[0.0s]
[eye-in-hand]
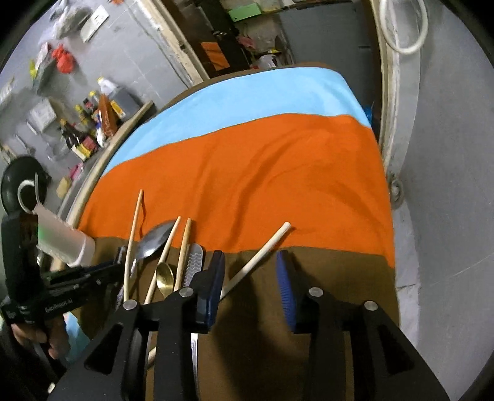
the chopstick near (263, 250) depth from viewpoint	0.13 m
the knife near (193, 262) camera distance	0.14 m
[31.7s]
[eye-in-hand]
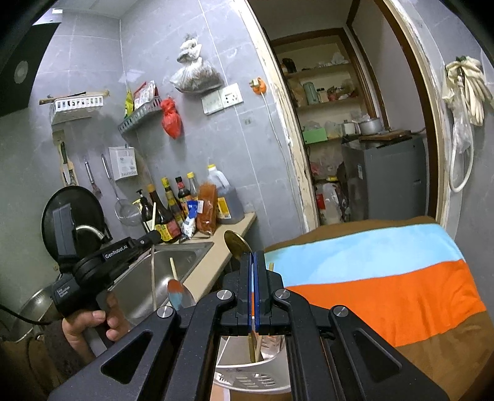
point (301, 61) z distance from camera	1.53 m
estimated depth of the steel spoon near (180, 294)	0.21 m
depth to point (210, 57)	0.61 m
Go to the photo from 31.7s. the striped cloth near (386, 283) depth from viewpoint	0.27 m
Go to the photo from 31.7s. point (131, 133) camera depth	0.83 m
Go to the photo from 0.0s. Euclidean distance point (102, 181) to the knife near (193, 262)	0.34 m
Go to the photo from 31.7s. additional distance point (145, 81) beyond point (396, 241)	0.38 m
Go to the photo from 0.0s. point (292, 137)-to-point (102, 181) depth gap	0.14 m
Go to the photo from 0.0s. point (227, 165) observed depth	0.19 m
